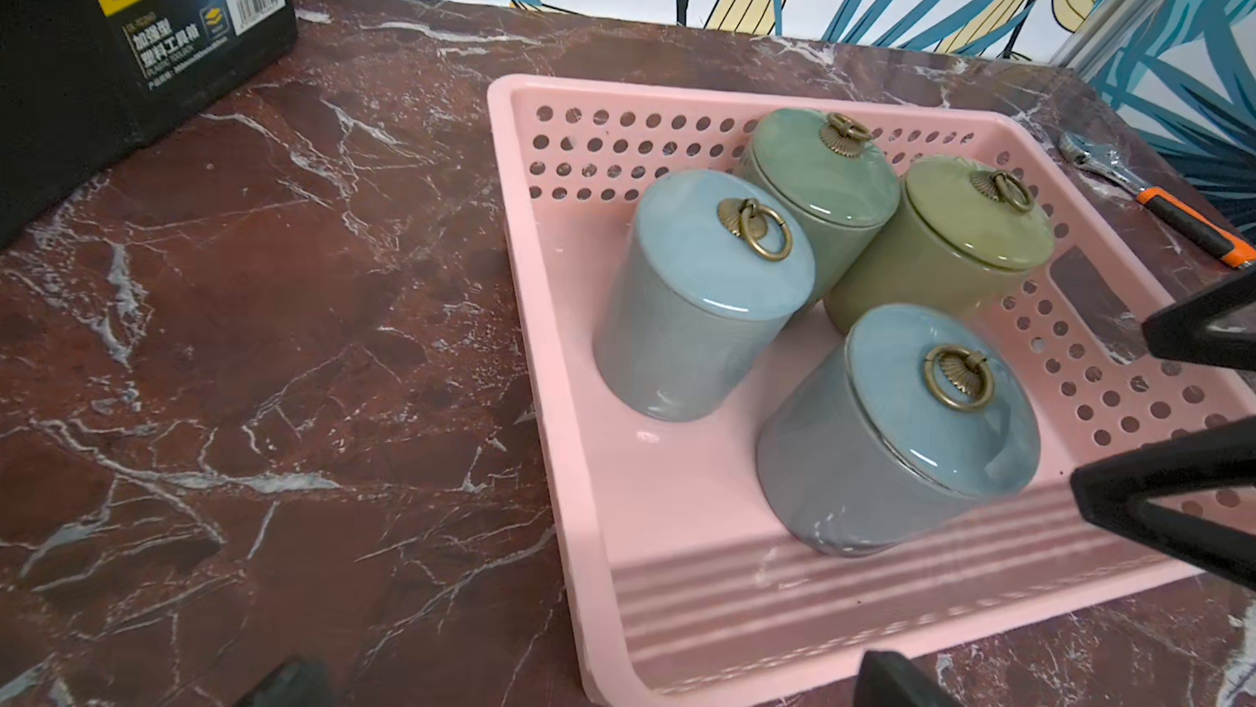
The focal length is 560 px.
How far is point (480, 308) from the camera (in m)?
0.30
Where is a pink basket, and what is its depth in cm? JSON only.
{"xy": [722, 620], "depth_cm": 23.8}
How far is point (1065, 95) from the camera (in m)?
0.61
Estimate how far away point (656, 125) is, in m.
0.30
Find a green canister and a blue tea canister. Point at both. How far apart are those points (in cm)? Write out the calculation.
Green canister: pixel (816, 161), depth: about 26.8 cm
Blue tea canister: pixel (717, 274), depth: about 21.4 cm
Difference across the image: about 8.4 cm
Depth difference = 26.8 - 21.4 = 5.4 cm
Straight-line distance = sqrt(difference across the image^2 + depth difference^2) = sqrt(8.4^2 + 5.4^2) = 10.0 cm
